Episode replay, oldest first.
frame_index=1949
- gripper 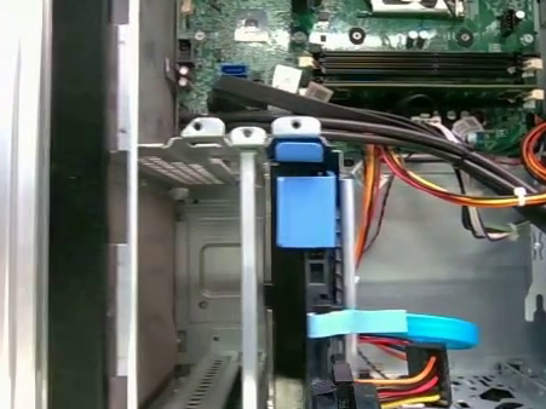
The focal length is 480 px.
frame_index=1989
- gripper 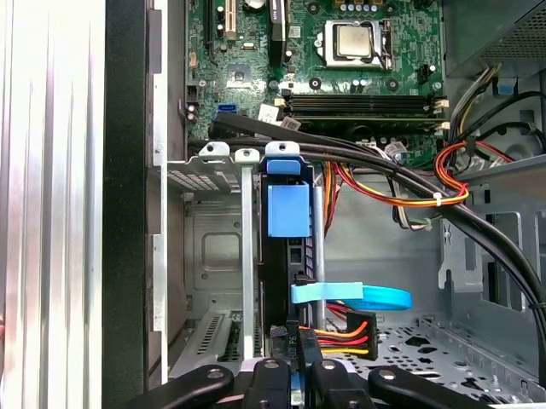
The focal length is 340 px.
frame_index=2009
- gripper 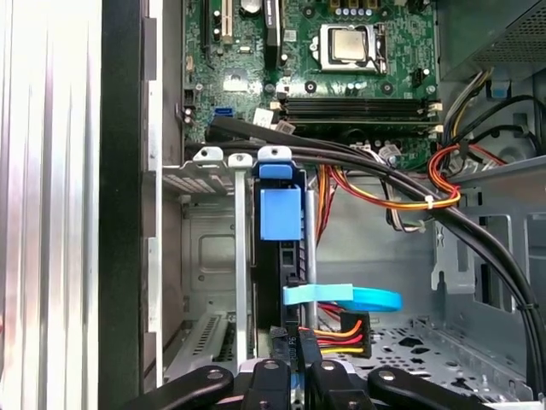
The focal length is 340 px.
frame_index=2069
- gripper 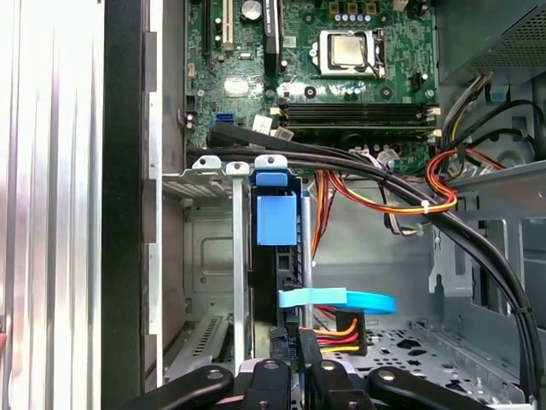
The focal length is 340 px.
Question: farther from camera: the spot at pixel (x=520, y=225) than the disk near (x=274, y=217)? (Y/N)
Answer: Y

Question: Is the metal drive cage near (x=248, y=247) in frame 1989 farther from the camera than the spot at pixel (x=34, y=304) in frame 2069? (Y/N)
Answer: N

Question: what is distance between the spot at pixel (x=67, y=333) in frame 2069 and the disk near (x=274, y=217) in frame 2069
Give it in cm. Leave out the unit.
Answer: 27.5

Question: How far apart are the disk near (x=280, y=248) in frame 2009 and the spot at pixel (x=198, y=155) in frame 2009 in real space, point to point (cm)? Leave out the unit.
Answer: 6.4

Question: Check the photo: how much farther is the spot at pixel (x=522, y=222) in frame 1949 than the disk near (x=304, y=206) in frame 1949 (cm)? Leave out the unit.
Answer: 11.0

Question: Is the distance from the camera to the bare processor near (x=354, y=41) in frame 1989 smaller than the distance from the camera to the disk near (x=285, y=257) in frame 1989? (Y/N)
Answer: N

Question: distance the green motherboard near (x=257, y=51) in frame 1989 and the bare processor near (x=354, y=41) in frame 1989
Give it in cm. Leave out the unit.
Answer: 9.2

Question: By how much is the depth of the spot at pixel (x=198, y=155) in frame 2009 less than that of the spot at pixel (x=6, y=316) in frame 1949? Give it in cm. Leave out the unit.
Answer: 16.5

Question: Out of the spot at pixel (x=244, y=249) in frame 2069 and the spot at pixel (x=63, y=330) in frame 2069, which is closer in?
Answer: spot at pixel (x=244, y=249) in frame 2069

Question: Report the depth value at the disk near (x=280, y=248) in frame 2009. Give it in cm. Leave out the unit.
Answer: 17.8

